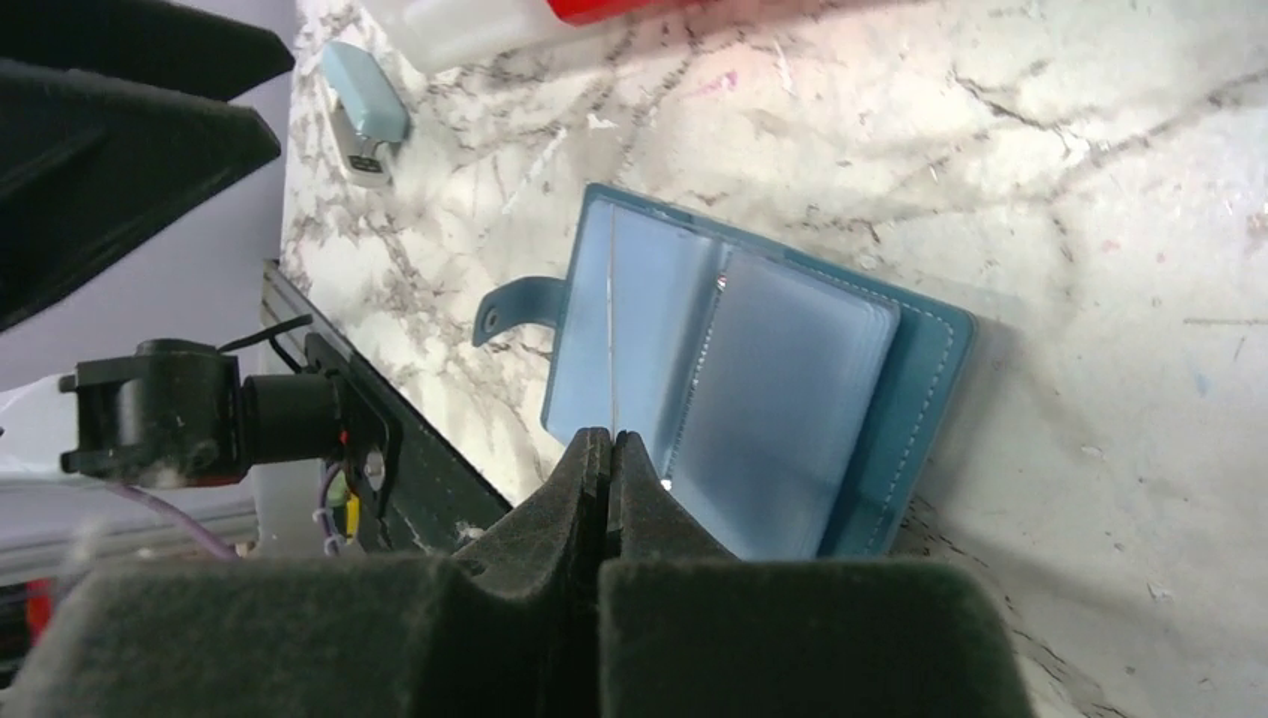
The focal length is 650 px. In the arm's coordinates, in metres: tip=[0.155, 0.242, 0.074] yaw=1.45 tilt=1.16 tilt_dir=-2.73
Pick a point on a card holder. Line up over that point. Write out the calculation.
Card holder: pixel (785, 362)
Going straight down, the gripper lands at: (746, 434)
Gap right in the picture ≈ 0.014 m
Gap up in the picture ≈ 0.020 m
Picture right, in the arm's axes = (cos(yaw), sin(yaw)) = (cos(1.45), sin(1.45)) = (0.121, 0.993)
Picture up, in the arm's axes = (-sin(yaw), cos(yaw)) = (-0.993, 0.121)
Move = gap right × picture right + gap up × picture up = 0.014 × (0.121, 0.993) + 0.020 × (-0.993, 0.121) = (-0.018, 0.016) m
Target = tip + move = (0.155, 0.242) + (-0.018, 0.016) = (0.137, 0.258) m
Distance to move = √((-0.018)² + 0.016²) = 0.024 m
Lined up before moving (within 0.02 m)? 0.024 ≥ 0.02, so no
